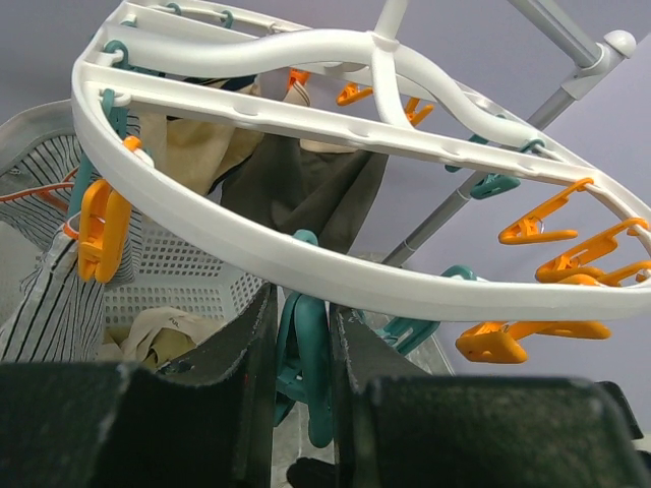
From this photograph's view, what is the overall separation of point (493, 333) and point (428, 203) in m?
0.73

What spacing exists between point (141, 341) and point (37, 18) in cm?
35.6

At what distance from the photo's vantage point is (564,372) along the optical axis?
2.392 ft

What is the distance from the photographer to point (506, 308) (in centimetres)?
13.1

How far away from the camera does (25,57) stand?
39.2 cm

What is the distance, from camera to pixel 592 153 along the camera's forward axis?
0.71m

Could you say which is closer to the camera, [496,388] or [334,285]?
[496,388]

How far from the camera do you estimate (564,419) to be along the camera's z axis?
0.04 m

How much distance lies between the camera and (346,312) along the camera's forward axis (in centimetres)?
11.8

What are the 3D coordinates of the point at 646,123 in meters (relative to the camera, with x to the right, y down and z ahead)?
(0.535, -0.204, 0.654)

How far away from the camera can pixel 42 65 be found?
402 millimetres

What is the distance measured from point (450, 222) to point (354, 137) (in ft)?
2.65

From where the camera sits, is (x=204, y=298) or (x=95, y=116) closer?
(x=95, y=116)

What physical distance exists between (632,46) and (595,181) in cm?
21.8

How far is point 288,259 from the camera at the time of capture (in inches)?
4.34

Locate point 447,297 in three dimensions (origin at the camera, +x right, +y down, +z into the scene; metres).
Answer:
(0.037, 0.015, 0.121)

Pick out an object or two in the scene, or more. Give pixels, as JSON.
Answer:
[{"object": "teal clothespin", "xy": [308, 351]}]

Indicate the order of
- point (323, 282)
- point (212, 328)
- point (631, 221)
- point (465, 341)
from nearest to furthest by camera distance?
point (323, 282), point (465, 341), point (631, 221), point (212, 328)
